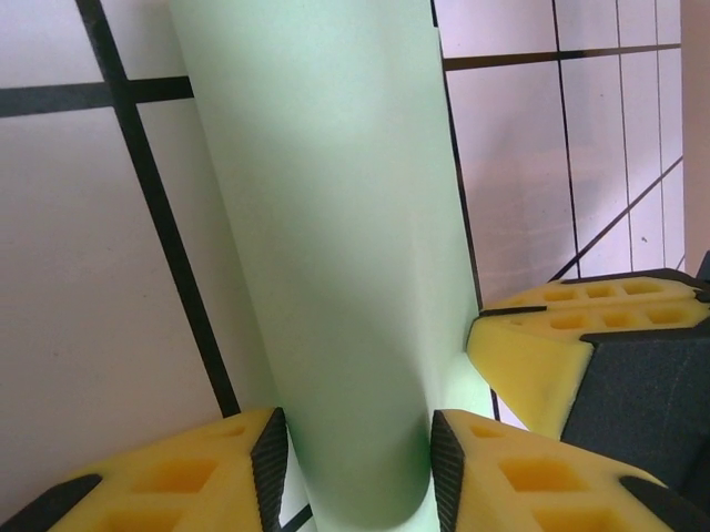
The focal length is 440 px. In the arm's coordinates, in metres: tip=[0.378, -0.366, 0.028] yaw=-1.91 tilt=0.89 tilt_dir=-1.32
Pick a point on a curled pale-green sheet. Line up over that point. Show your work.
Curled pale-green sheet: at (356, 283)
Where the gripper would land: (358, 428)
Error right in the picture ≈ -0.001 m
Error up in the picture ≈ 0.031 m
Picture right, in the arm's axes = (cos(yaw), sin(yaw)) = (cos(-1.91), sin(-1.91)) = (-0.333, -0.943)
Picture up, in the arm's axes = (-sin(yaw), cos(yaw)) = (0.943, -0.333)
Move = error right × picture right + error up × picture up = -0.001 × (-0.333, -0.943) + 0.031 × (0.943, -0.333) = (0.030, -0.009) m
Goal = tip + move = (0.378, -0.366) + (0.030, -0.009) = (0.408, -0.375) m
Length of the move = √(0.030² + (-0.009)²) = 0.031 m
Already lined up (within 0.02 m)? 0.031 ≥ 0.02, so no
